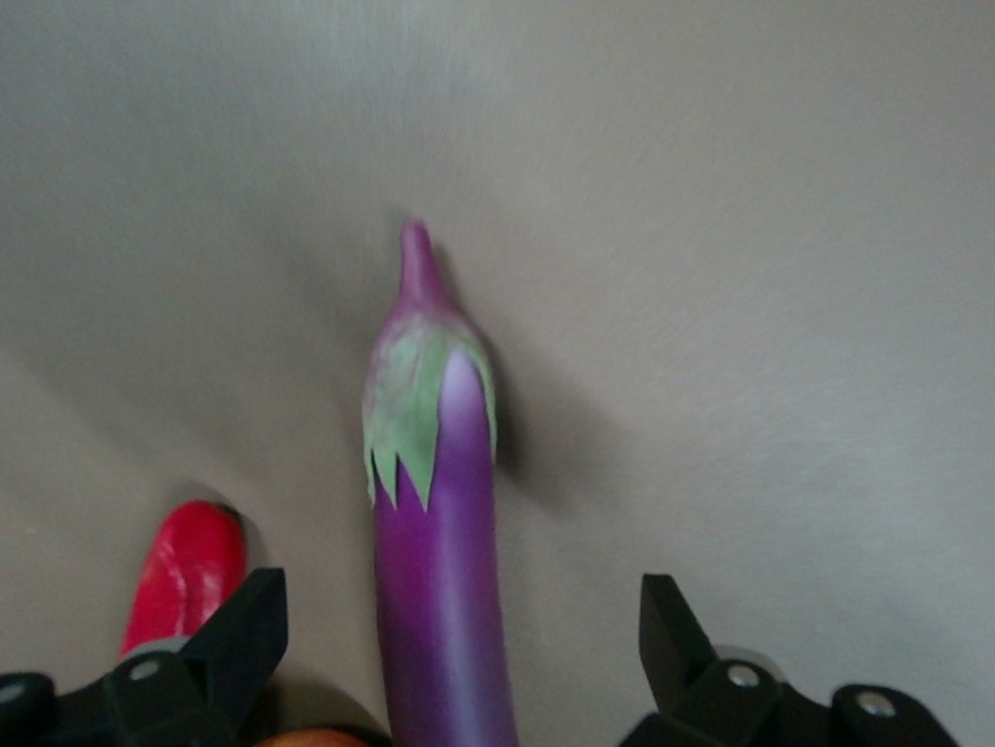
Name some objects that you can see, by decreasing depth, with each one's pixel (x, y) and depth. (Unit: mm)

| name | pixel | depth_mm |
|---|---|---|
| red chili pepper | [196, 559] | 188 |
| purple eggplant | [429, 424] | 156 |

